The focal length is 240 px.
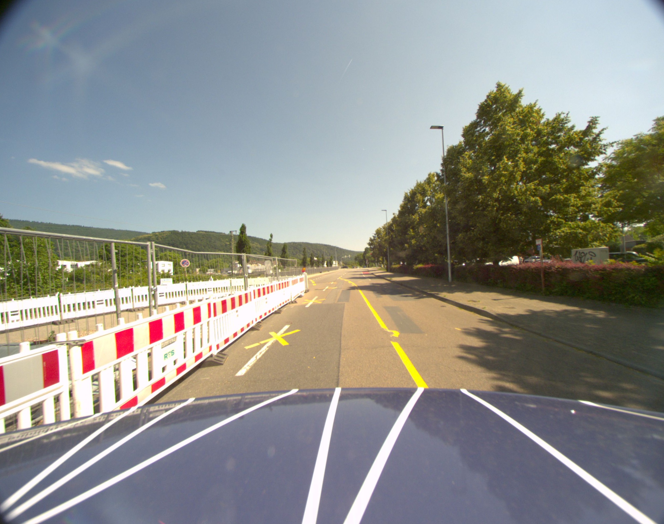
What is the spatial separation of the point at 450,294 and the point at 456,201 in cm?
640

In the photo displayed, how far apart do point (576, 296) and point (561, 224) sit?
6.47 meters

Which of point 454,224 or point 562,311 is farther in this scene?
point 454,224

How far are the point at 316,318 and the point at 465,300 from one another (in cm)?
615

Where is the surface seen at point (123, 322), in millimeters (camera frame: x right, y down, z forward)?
(-7838, 2280, 9358)

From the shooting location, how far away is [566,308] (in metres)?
6.95

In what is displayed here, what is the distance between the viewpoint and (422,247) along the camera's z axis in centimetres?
2486

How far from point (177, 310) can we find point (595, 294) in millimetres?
15497

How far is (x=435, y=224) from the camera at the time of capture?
18671mm

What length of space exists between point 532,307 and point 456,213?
22.7ft

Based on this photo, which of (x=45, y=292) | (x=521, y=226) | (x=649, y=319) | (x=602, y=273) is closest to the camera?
(x=649, y=319)

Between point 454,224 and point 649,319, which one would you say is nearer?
point 649,319

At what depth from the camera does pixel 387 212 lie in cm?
4013

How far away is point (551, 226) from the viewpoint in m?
11.7

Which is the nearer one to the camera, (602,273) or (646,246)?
(602,273)

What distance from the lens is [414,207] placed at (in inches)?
1064

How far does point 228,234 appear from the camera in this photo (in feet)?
159

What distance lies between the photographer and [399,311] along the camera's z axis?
8.46 metres

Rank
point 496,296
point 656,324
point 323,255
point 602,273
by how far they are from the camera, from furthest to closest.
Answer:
1. point 323,255
2. point 496,296
3. point 602,273
4. point 656,324

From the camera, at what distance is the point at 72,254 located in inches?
101

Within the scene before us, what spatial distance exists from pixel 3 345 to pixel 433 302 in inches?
561

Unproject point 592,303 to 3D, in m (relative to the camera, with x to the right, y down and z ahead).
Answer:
(7.66, 1.22, 6.95)

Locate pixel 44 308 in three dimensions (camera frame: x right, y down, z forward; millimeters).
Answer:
(-10450, 1717, 9140)
